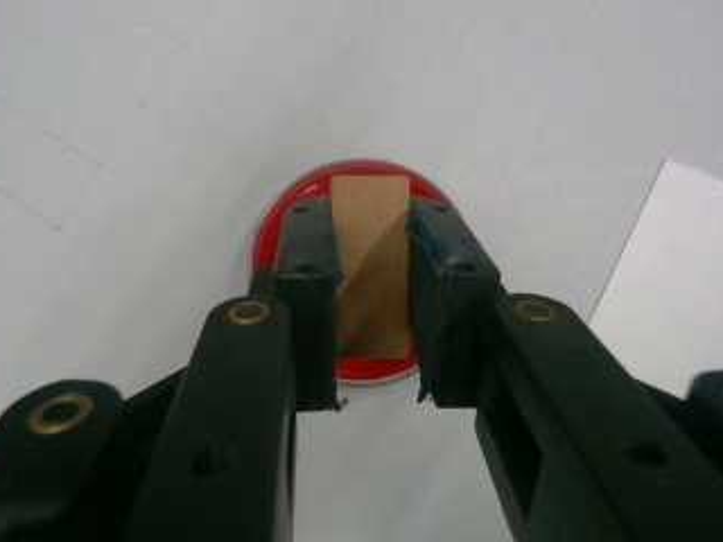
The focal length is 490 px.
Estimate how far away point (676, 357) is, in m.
0.17
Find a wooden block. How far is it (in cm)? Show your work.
Location: (369, 197)
Endpoints: (369, 177), (369, 355)
Apparent span = 355 - 177 = 178 px
Actual span ≈ 3.8 cm
Depth = focal length × actual span / apparent span = 490 × 3.8 / 178 = 10.5 cm
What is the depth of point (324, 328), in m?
0.08
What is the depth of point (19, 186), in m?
0.20
